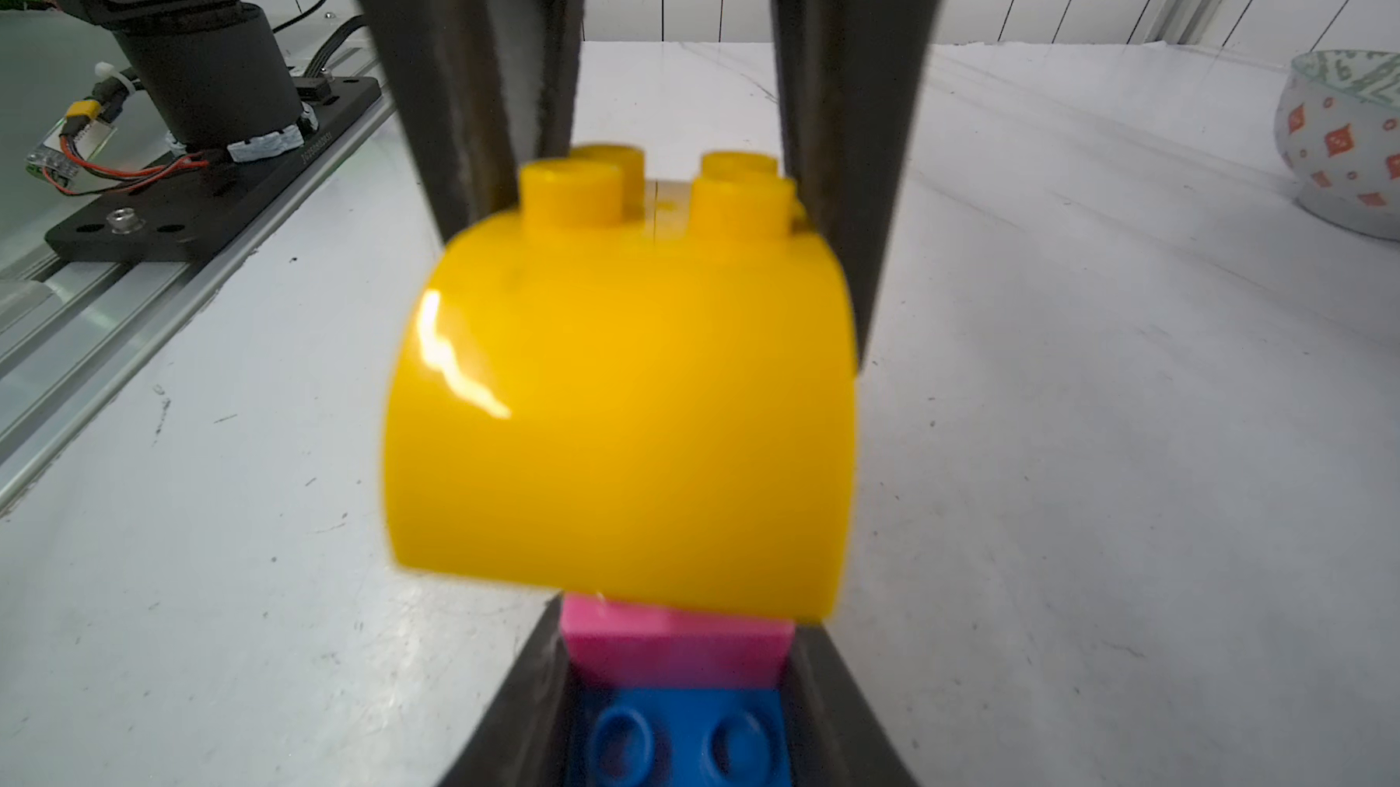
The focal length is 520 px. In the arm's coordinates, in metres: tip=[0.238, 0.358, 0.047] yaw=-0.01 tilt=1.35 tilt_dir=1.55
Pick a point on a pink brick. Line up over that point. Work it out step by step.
Pink brick: pixel (635, 645)
Spot straight below the gripper: (676, 625)
Offset right in the picture: about -0.007 m
Offset up in the picture: about -0.013 m
Picture right, in the arm's axes = (cos(yaw), sin(yaw)) = (cos(-0.01), sin(-0.01)) = (1.000, -0.010)
Picture up, in the arm's axes = (-sin(yaw), cos(yaw)) = (0.010, 1.000)
Move = offset right * picture right + offset up * picture up = -0.007 * (1.000, -0.010) + (-0.013) * (0.010, 1.000) = (-0.007, -0.013) m
Goal = tip + move = (0.238, 0.358) + (-0.007, -0.013) = (0.231, 0.345) m
Length of the move = sqrt((-0.007)^2 + (-0.013)^2) = 0.015 m
Lined up to begin with (within 0.02 m)? 0.015 < 0.02, so yes
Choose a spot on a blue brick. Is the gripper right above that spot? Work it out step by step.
Blue brick: pixel (651, 739)
Spot straight below the gripper: (676, 625)
Offset right in the picture: about -0.004 m
Offset up in the picture: about -0.020 m
Picture right, in the arm's axes = (cos(yaw), sin(yaw)) = (cos(-0.01), sin(-0.01)) = (1.000, -0.010)
Picture up, in the arm's axes = (-sin(yaw), cos(yaw)) = (0.010, 1.000)
Move = offset right * picture right + offset up * picture up = -0.004 * (1.000, -0.010) + (-0.020) * (0.010, 1.000) = (-0.004, -0.020) m
Goal = tip + move = (0.238, 0.358) + (-0.004, -0.020) = (0.234, 0.338) m
Length of the move = sqrt((-0.004)^2 + (-0.020)^2) = 0.02040 m
Lined up (within 0.02 m)? 0.02040 >= 0.02, so no
